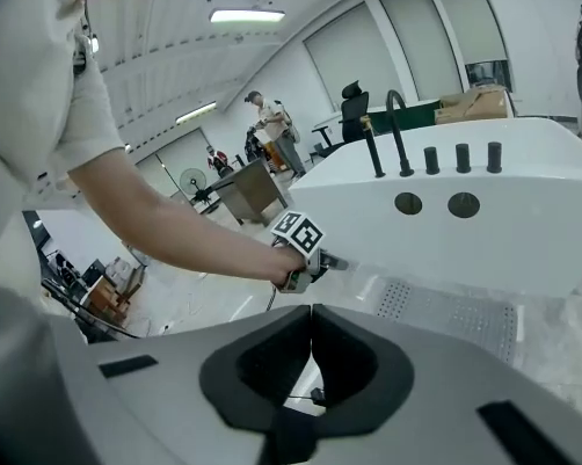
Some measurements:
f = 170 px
Measured from the camera, the closer of the surface at (468, 242) and the mat at (445, 315) is the surface at (468, 242).
Measured from the camera, the surface at (204, 165) is 5.3 m away.
As far as I can tell, the surface at (206, 151) is 5.2 m from the camera.
